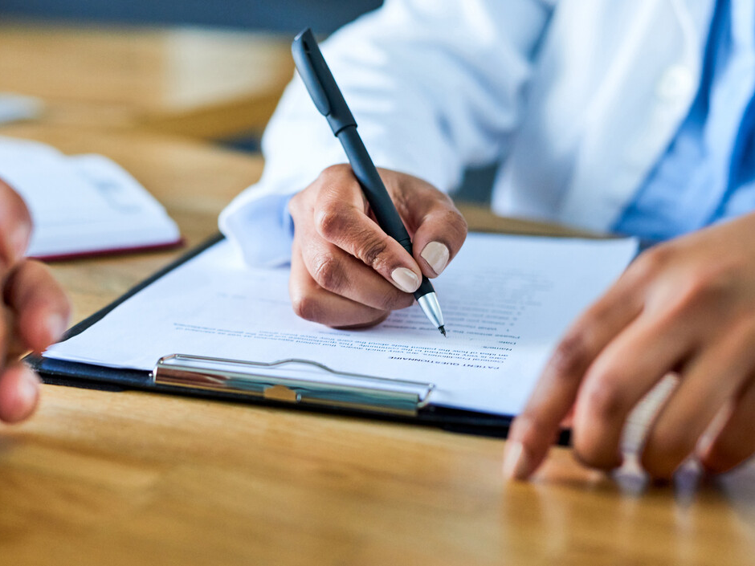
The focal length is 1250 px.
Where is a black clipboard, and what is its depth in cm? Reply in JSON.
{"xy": [147, 379], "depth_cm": 49.5}
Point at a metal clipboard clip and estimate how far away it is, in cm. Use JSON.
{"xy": [294, 384], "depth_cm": 48.0}
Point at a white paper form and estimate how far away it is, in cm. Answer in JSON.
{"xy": [403, 347], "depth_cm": 51.9}
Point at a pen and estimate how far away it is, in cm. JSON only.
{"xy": [358, 154], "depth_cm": 58.6}
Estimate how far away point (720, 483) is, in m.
0.430
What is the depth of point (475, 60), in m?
0.880
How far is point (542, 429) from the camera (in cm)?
42.4
